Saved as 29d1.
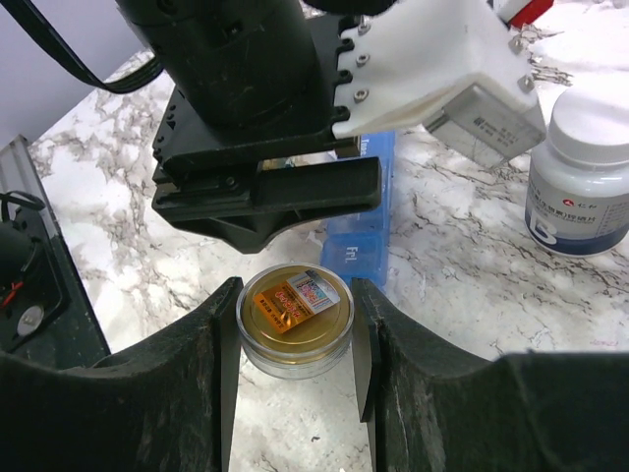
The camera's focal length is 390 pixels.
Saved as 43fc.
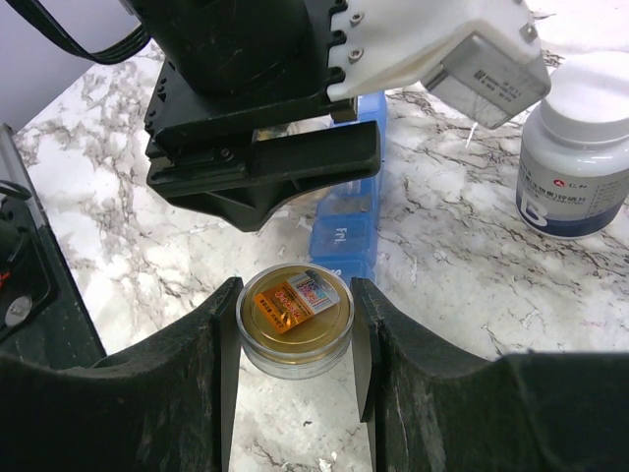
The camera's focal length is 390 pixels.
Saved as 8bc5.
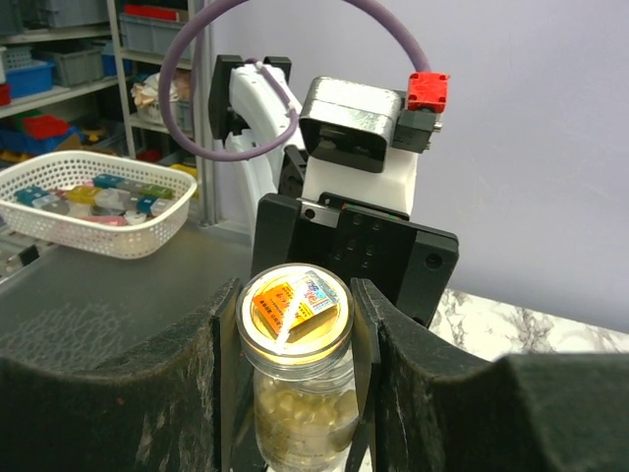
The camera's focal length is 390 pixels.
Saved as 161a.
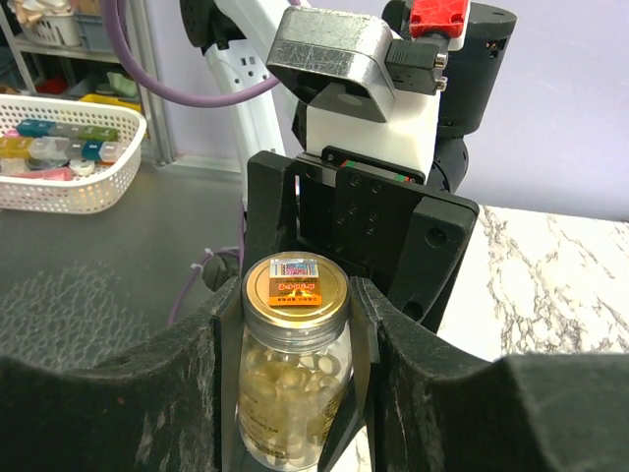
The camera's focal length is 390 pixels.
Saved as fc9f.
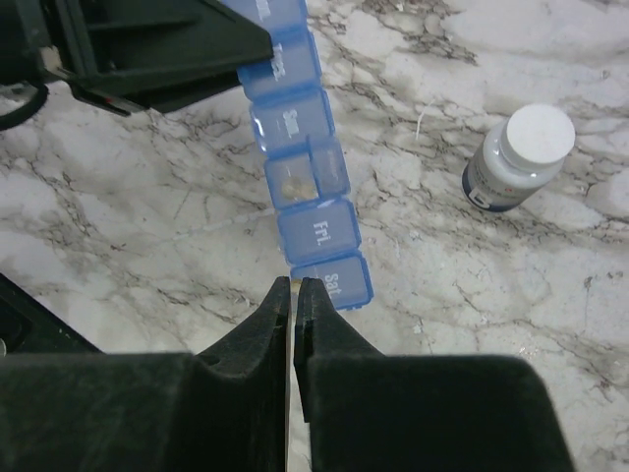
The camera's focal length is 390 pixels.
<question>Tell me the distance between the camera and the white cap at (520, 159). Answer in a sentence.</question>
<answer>It's 226 mm away.</answer>
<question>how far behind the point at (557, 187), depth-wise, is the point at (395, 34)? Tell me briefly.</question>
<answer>Close to 46 mm.</answer>
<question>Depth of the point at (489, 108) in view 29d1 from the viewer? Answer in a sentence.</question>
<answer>It's 123 mm away.</answer>
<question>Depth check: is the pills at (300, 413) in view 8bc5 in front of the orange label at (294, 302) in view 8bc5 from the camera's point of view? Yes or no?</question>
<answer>no</answer>
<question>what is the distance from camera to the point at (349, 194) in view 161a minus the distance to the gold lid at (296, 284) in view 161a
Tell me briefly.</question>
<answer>33 mm more distance.</answer>
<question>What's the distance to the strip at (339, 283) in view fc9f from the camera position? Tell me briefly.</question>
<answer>About 197 mm from the camera.</answer>
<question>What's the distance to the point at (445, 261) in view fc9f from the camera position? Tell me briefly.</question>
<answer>301 mm, roughly.</answer>
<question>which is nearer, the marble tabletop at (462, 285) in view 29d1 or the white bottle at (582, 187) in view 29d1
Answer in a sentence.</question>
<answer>That would be the white bottle.</answer>
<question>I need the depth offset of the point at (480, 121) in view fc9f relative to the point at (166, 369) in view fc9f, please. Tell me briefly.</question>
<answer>288 mm, approximately.</answer>
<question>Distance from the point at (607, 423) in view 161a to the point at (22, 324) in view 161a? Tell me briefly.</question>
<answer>Somewhere around 617 mm.</answer>
